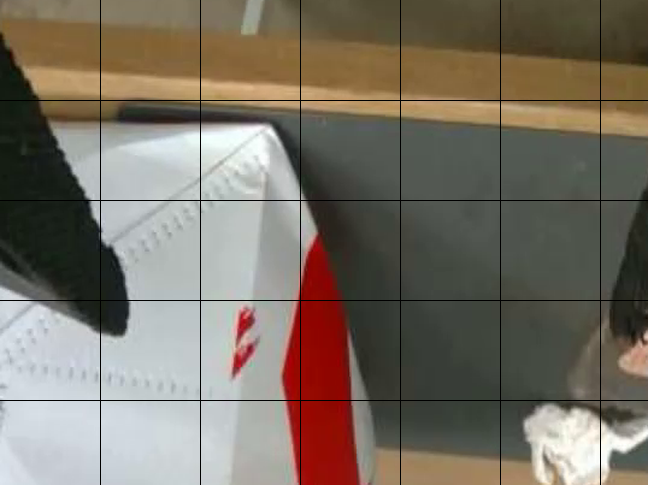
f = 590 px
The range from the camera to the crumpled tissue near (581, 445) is 454 mm.
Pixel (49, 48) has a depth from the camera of 271 mm.
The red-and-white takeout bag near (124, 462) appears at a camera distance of 220 mm.
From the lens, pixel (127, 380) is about 231 mm away.
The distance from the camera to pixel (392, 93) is 248 mm.
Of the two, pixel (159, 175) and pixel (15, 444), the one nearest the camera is pixel (15, 444).
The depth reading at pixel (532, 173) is 267 mm.
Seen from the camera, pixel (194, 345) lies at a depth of 234 mm.
